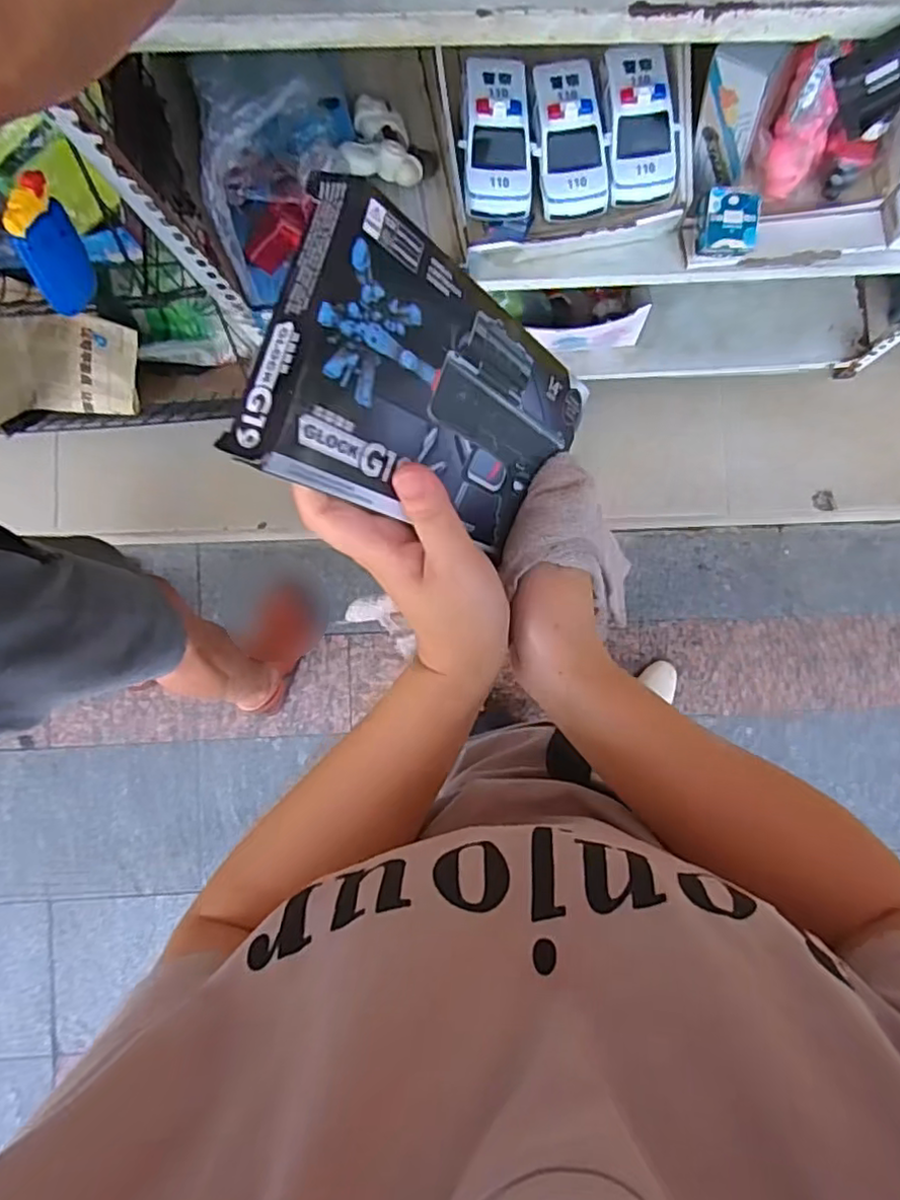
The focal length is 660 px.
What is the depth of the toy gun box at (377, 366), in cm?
30.2
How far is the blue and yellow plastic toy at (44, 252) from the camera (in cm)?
60.6
